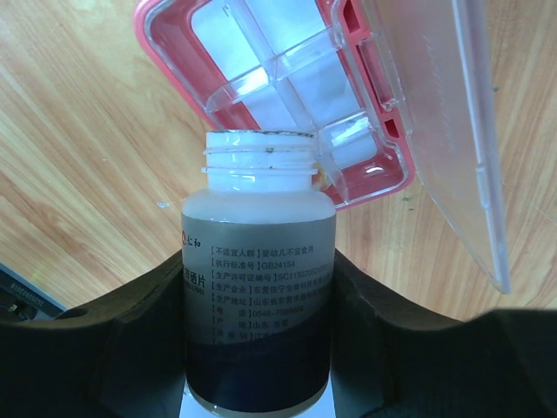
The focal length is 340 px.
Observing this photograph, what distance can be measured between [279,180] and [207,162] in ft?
0.08

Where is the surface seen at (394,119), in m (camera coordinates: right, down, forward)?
(0.046, -0.034, 0.130)

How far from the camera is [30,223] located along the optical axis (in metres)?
0.21

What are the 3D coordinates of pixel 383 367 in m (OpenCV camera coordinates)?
(0.019, 0.029, 0.060)

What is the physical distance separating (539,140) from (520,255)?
0.319 feet

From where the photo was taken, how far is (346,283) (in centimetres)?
9.8

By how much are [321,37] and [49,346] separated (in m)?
0.12

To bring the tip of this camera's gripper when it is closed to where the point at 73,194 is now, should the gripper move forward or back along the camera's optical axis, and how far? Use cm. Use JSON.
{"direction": "forward", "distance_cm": 3.9}

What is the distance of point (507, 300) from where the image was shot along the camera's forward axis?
0.26m

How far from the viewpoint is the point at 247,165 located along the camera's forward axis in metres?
0.10

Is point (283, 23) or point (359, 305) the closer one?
point (359, 305)

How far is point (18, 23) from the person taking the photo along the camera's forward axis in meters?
0.12

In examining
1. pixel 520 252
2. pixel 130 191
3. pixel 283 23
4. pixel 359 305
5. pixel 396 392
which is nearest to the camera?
pixel 396 392

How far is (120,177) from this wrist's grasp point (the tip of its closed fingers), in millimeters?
88

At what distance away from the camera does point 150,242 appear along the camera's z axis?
0.720 ft

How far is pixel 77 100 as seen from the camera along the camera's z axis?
14.4 cm

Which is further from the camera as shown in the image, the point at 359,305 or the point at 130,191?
the point at 130,191

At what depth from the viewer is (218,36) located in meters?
0.12

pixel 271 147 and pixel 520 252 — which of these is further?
pixel 520 252

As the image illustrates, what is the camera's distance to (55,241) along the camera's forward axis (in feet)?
0.73

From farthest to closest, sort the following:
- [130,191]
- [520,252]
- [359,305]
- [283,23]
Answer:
1. [520,252]
2. [130,191]
3. [283,23]
4. [359,305]

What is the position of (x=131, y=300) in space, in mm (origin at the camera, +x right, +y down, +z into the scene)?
(-36, 24, 85)

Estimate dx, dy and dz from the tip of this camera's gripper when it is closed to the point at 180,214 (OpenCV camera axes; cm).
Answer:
(-4.9, -1.5, 4.8)

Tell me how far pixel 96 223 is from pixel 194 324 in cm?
13.7

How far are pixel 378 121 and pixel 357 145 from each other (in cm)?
1.6

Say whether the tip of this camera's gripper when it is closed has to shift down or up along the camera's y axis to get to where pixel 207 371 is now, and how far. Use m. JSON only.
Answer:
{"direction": "down", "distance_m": 0.029}

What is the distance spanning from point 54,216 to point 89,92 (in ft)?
0.32
